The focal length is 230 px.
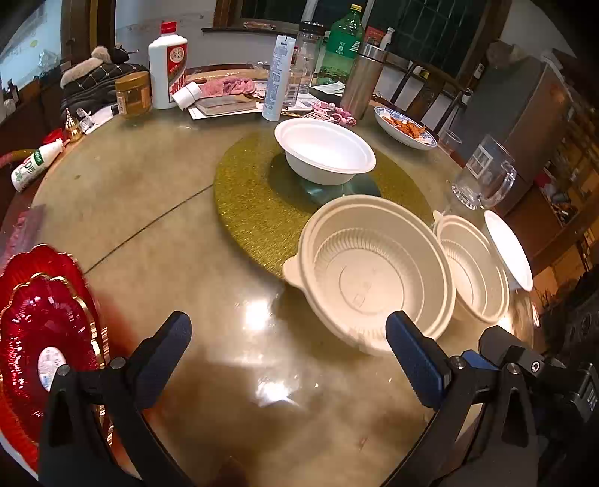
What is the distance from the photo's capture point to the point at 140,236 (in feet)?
0.74

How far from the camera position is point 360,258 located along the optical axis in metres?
0.22

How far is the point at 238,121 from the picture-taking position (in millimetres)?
379

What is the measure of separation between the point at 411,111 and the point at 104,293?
1545 millimetres

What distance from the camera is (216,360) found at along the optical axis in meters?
0.18

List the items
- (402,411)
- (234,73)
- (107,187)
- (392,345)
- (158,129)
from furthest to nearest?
(234,73) → (158,129) → (107,187) → (402,411) → (392,345)

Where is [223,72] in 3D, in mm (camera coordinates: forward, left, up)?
(591, 216, 576)

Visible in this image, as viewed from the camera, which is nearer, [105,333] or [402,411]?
[105,333]

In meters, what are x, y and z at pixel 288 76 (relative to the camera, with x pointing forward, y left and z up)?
(0.301, 0.001, 0.273)

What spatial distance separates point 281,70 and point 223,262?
0.31m

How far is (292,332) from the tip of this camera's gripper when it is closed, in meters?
0.09

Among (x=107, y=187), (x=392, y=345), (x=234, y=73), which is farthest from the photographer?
(x=234, y=73)

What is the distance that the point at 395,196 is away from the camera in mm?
322

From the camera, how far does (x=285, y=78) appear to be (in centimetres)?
30.2

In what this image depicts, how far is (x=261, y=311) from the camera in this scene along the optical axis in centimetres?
21.3

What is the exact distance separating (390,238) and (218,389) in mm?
220

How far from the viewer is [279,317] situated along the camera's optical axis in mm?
214

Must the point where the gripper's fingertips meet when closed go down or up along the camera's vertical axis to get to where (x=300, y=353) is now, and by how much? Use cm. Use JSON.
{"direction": "down", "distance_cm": 6.4}

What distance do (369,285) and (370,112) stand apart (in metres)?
0.57

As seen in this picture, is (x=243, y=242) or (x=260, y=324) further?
(x=243, y=242)

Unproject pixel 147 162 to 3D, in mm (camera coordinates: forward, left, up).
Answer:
(290, 215, 128)

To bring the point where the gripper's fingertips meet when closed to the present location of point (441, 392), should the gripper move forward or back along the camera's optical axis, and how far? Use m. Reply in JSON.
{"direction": "back", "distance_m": 0.074}

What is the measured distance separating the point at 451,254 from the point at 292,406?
27.2cm

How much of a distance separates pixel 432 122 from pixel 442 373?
170.5cm

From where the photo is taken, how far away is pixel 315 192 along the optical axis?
278 mm

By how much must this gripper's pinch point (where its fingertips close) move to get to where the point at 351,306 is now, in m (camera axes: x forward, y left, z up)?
(0.062, -0.056, -0.019)

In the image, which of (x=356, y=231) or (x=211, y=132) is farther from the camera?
(x=211, y=132)
